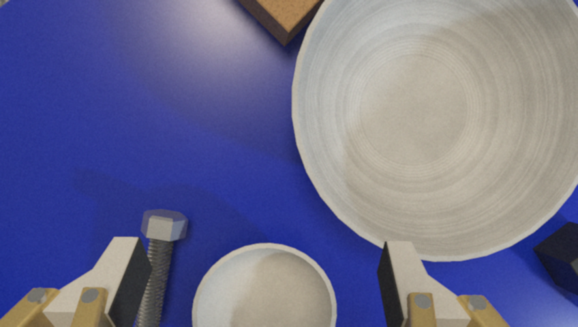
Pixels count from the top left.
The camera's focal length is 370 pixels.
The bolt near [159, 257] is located 13.7cm from the end effector's fingertips.
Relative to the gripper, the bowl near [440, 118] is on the right.
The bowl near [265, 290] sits 14.6cm from the gripper's fingertips.
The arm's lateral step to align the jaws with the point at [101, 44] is 11.8cm to the left.
